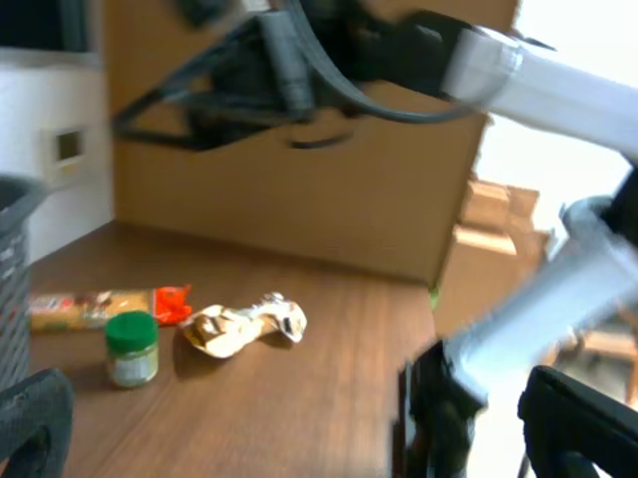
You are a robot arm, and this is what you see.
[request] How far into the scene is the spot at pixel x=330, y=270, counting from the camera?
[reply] I'd say 995 mm.
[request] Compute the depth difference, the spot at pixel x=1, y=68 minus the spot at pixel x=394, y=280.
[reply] About -280 mm.
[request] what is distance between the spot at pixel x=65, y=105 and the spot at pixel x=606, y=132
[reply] 924 mm
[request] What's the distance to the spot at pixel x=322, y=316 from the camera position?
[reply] 811 mm, roughly.
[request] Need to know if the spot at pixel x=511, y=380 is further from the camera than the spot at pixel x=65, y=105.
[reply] no
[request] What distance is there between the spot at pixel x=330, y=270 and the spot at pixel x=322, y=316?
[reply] That's roughly 199 mm.
